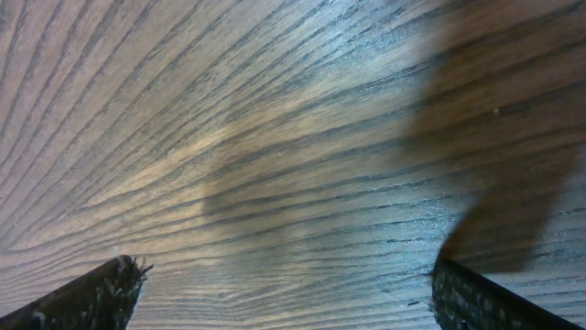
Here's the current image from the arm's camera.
Find the distance between the spot at (x=233, y=210) and the camera. [centimetres] Reply in plain English.

Depth: 12.4 centimeters.

Find the distance between the spot at (x=297, y=209) and the camera. [centimetres] Reply in plain English.

Depth: 11.1 centimeters.

Find the distance between the spot at (x=435, y=218) and the camera. [centimetres] Reply in plain English.

Depth: 9.2 centimeters.

Find the distance between the spot at (x=157, y=77) and the camera. [centimetres] Reply in plain English.

Depth: 11.0 centimeters.

Find the distance between the spot at (x=423, y=158) and the camera. [centimetres] Reply in plain English.

Depth: 8.6 centimeters.

Find the distance between the spot at (x=210, y=303) and the camera. [centimetres] Reply in plain English.

Depth: 16.1 centimeters.

Let me know the depth of the spot at (x=566, y=170). [centimetres] Reply in plain English.

Roughly 7.4 centimeters from the viewpoint.

distance the spot at (x=435, y=218) and the spot at (x=210, y=303)
[centimetres] Reply in plain English.

I get 12.7 centimeters.

